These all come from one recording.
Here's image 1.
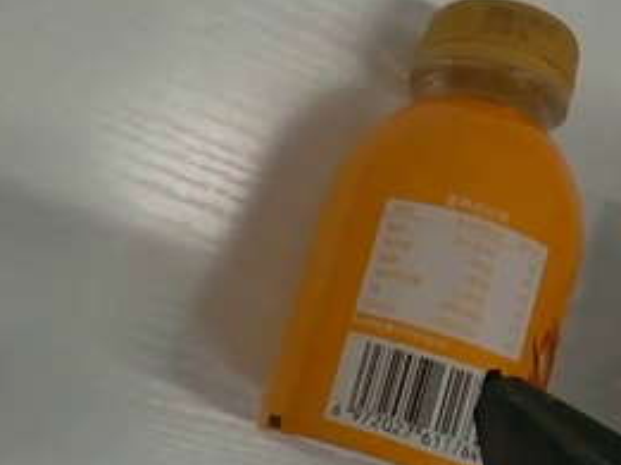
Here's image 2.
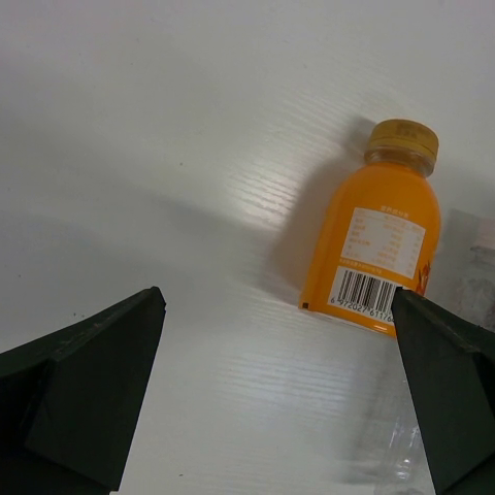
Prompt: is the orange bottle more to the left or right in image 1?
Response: right

